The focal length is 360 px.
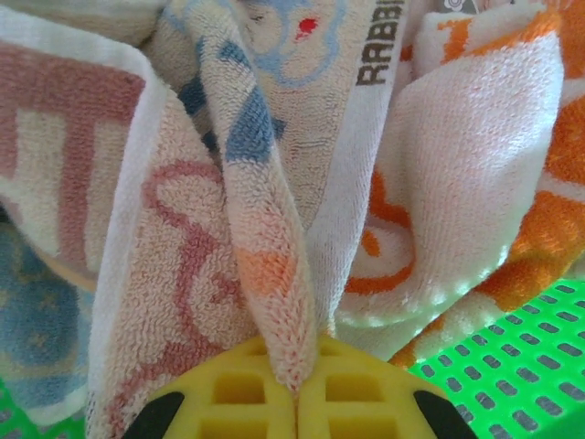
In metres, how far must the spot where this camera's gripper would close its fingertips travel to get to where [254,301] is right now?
0.03

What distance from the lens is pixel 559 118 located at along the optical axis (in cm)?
10.6

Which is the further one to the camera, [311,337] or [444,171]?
[444,171]

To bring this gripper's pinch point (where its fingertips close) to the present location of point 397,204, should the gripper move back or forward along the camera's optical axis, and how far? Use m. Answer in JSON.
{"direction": "forward", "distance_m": 0.020}

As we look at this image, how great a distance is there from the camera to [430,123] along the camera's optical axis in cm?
10.2

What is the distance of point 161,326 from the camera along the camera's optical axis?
79 mm

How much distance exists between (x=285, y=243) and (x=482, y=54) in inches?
2.92

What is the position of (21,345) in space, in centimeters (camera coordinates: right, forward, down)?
(-9.4, 12.2, 4.4)

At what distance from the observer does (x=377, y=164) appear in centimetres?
11.4

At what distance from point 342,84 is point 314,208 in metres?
0.04

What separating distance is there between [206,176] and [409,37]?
0.09 metres

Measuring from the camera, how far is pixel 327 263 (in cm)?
9.1

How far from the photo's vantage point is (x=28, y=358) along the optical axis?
122mm

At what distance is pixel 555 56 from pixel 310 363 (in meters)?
0.10

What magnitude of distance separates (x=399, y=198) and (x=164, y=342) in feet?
0.26

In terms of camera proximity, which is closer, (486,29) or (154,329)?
(154,329)

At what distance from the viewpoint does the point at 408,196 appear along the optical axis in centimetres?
11.1

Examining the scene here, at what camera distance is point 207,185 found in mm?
84

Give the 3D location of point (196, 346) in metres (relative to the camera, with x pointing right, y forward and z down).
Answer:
(-0.023, 0.080, 0.029)

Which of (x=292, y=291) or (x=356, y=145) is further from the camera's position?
(x=356, y=145)

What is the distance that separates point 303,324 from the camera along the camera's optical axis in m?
0.07

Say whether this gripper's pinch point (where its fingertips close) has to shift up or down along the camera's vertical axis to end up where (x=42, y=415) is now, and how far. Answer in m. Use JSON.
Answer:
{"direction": "down", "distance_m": 0.033}

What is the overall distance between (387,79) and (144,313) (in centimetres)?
9.2

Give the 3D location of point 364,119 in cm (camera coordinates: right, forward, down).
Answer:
(2.0, 10.5, -2.9)

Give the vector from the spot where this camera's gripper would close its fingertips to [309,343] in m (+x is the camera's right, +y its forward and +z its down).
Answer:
(0.002, -0.019, -0.009)
